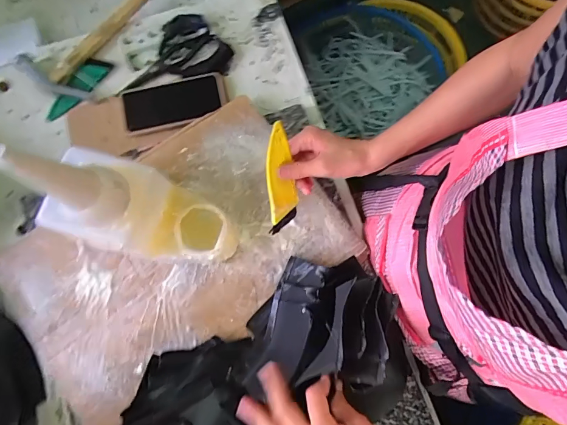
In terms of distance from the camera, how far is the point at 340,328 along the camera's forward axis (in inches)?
16.63

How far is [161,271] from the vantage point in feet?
1.83

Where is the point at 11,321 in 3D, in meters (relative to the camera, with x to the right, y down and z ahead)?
(-0.388, 0.156, 0.585)

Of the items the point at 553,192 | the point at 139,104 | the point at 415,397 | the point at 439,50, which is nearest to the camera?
the point at 553,192

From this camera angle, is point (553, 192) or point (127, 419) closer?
point (553, 192)

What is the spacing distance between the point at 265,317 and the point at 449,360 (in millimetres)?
243

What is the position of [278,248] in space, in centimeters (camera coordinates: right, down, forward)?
(-0.7, 5.2, 56.1)

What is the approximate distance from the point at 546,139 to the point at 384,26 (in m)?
1.28

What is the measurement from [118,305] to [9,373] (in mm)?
173

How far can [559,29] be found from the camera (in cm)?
25.2

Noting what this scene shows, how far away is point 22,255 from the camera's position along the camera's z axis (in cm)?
58.1

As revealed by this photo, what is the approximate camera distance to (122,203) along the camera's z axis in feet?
1.48

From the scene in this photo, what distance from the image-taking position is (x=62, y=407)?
551 millimetres

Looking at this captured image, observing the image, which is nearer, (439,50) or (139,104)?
(139,104)

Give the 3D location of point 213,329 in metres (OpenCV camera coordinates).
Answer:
(-0.095, 0.162, 0.543)

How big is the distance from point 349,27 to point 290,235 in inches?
40.59

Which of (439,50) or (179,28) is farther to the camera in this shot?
(439,50)

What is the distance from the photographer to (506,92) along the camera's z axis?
422 millimetres

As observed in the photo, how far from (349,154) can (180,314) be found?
32.0 cm

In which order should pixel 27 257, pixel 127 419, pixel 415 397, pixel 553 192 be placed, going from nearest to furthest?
pixel 553 192 < pixel 127 419 < pixel 415 397 < pixel 27 257

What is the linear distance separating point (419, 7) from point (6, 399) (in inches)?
55.96

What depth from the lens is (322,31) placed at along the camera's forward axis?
50.71 inches

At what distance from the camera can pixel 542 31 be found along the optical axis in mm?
371
